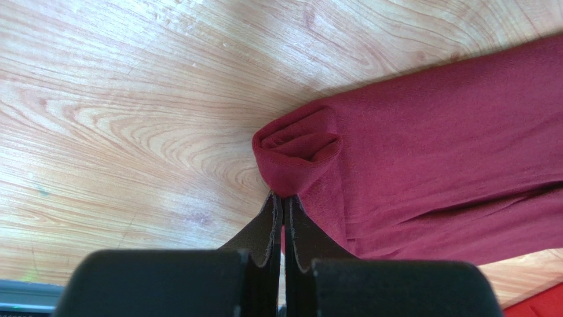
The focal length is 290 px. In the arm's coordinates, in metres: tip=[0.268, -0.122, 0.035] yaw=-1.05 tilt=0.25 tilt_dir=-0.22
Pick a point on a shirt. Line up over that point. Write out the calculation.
Shirt: at (297, 155)
Where the gripper would land: (276, 163)
Error right in the picture: about 0.010 m
Error up in the picture: about 0.015 m
Picture right, in the arm's axes = (cos(yaw), sin(yaw)) = (cos(-1.05), sin(-1.05)) = (0.498, -0.867)
Picture up, in the arm's axes = (-sin(yaw), cos(yaw)) = (0.867, 0.498)
Move = error right * picture right + error up * picture up = 0.010 * (0.498, -0.867) + 0.015 * (0.867, 0.498) = (0.018, -0.001) m
New position = tip + move = (0.268, -0.122) + (0.018, -0.001) = (0.286, -0.123) m
Length of the move = sqrt(0.018^2 + (-0.001)^2) = 0.018 m
Lined up before moving (within 0.02 m)? 0.018 < 0.02, so yes
